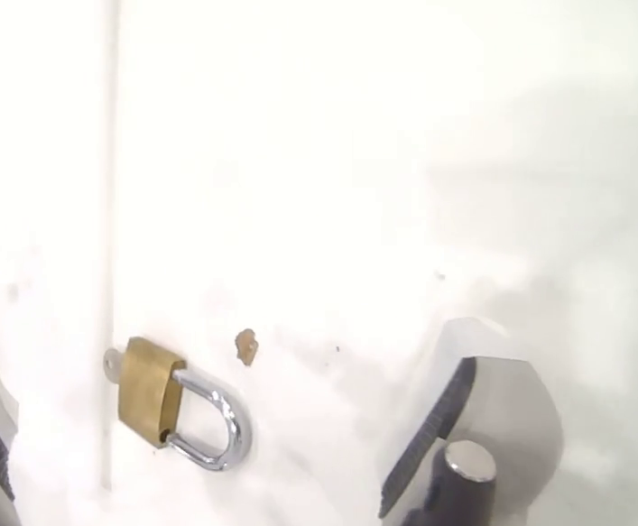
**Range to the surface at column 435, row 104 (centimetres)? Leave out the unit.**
13.8

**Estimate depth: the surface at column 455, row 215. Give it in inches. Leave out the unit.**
5.2

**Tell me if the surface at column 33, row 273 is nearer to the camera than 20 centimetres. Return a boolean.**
False

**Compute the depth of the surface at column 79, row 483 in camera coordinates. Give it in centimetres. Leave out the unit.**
22.6

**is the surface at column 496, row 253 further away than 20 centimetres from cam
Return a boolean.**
False

